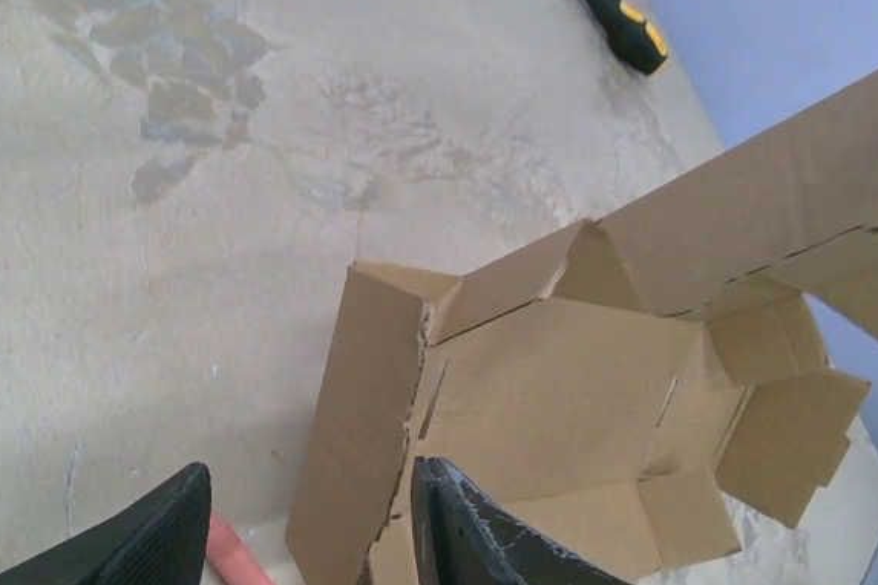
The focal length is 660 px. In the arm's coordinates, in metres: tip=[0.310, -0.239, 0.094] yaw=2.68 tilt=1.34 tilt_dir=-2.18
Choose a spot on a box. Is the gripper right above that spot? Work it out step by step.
Box: at (609, 369)
Where the gripper would land: (189, 530)
Error right in the image: about 0.154 m
Error up in the image: about 0.073 m
Image right, in the arm's axes = (cos(yaw), sin(yaw)) = (cos(2.68), sin(2.68)) = (-0.895, 0.445)
Image up, in the arm's axes = (-sin(yaw), cos(yaw)) = (-0.445, -0.895)
Move = error right * image right + error up * image up = 0.154 * (-0.895, 0.445) + 0.073 * (-0.445, -0.895) = (-0.170, 0.003) m
Target = tip + move = (0.310, -0.239) + (-0.170, 0.003) = (0.140, -0.236) m
Length of the move = sqrt((-0.170)^2 + 0.003^2) = 0.170 m
Lined up (within 0.02 m)? 0.170 >= 0.02, so no
